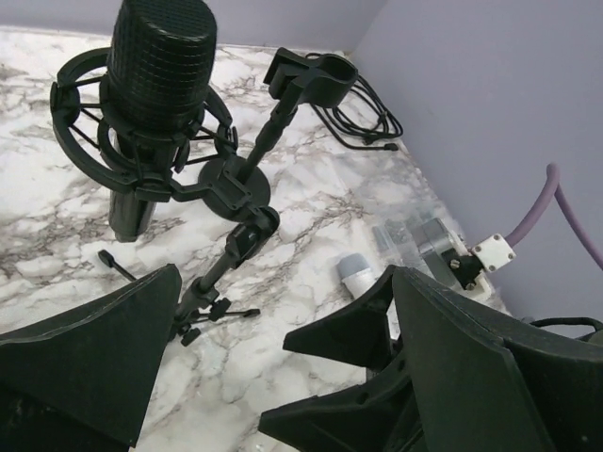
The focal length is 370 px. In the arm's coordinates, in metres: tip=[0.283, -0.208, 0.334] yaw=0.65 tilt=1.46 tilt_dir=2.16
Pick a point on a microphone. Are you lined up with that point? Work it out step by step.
Microphone: at (160, 66)
Going straight down, the gripper lands at: (146, 391)
Gap right in the picture ≈ -0.069 m, ignoring height (the point only appears right of the landing spot because of the viewpoint)
Gap up in the picture ≈ 0.075 m
Picture right, in the arm's axes = (cos(yaw), sin(yaw)) = (cos(0.65), sin(0.65)) = (0.796, 0.605)
Picture up, in the arm's axes = (-sin(yaw), cos(yaw)) = (-0.605, 0.796)
Move = gap right · picture right + gap up · picture up = -0.069 · (0.796, 0.605) + 0.075 · (-0.605, 0.796) = (-0.100, 0.018) m
New position = tip + move = (0.283, -0.208) + (-0.100, 0.018) = (0.183, -0.190) m
Distance to move = √((-0.100)² + 0.018²) = 0.102 m
Lined up (within 0.02 m)? 0.102 ≥ 0.02, so no
